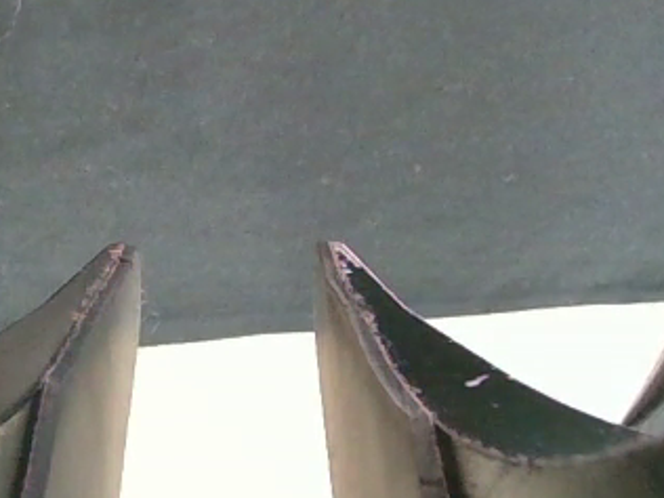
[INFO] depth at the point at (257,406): 292 mm.
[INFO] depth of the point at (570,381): 353 mm.
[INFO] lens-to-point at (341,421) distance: 118 mm.
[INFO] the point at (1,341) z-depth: 96 mm.
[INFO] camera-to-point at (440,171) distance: 272 mm.
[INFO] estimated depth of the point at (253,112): 234 mm.
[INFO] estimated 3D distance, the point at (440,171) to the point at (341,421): 166 mm.
